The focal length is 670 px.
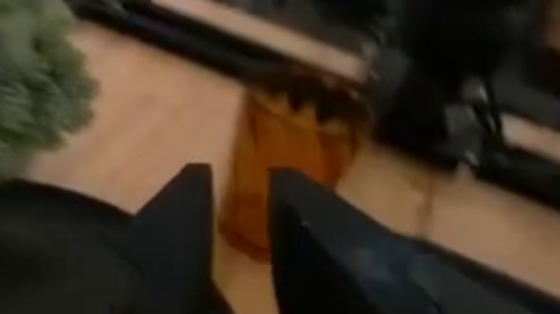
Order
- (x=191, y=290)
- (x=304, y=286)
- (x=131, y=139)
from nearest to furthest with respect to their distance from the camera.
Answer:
1. (x=191, y=290)
2. (x=304, y=286)
3. (x=131, y=139)

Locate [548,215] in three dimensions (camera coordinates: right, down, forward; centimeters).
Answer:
(23.5, 5.0, 63.9)

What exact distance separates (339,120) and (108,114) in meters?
0.21

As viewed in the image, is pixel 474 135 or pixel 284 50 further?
pixel 284 50

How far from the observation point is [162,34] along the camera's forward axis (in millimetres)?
685

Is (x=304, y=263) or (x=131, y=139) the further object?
(x=131, y=139)

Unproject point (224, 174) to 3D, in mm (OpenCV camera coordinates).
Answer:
(-46, 13, 532)

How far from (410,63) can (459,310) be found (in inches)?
23.33

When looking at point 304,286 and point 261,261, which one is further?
point 261,261

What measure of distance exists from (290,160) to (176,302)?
1.153 feet

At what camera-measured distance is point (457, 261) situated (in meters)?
0.50

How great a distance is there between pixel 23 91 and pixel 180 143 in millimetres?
206

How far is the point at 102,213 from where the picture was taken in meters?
0.42

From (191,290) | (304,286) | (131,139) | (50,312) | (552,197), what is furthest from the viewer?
(552,197)

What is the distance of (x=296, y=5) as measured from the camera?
3.10 m

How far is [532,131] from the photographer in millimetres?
783

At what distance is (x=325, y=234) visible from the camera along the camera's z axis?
82mm

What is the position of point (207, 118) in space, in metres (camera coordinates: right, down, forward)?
(-0.066, -0.034, 0.596)

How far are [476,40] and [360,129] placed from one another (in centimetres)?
22.6

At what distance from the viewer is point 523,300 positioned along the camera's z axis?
1.621ft

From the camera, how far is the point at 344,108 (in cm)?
45.3

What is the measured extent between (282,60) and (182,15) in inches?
4.95

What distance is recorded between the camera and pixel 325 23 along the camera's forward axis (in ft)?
9.93
